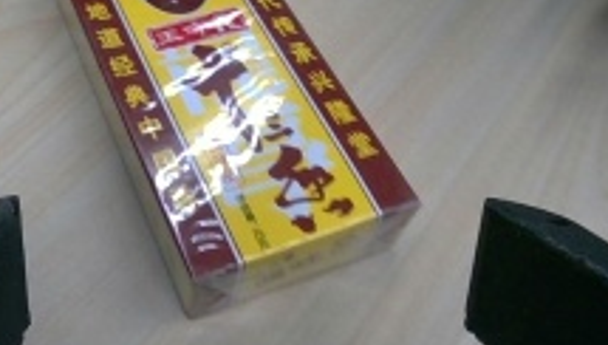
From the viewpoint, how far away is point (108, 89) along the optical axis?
15.4 centimetres

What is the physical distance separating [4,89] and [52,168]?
0.033m

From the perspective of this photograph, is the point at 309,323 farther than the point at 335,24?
No

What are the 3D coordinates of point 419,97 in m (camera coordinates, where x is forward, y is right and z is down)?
(0.205, 0.035, -0.024)

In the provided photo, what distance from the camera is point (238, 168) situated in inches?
5.81

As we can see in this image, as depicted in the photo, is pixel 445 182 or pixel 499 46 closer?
pixel 445 182

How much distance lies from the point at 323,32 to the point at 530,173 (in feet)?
0.257

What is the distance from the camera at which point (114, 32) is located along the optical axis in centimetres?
16.4

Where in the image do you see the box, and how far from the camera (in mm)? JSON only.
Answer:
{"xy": [233, 103], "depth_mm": 158}

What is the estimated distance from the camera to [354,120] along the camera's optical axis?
0.536 ft

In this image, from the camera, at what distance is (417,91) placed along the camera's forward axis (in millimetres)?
206

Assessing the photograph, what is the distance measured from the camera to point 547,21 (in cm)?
23.7

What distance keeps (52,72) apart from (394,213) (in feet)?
0.364

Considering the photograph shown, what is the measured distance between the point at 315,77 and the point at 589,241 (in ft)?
0.308

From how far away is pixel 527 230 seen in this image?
0.092 meters

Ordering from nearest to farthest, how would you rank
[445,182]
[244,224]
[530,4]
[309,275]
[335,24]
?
[244,224], [309,275], [445,182], [335,24], [530,4]

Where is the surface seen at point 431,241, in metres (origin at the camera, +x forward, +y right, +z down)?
(0.176, 0.034, 0.019)

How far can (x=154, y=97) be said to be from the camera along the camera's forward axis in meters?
0.154
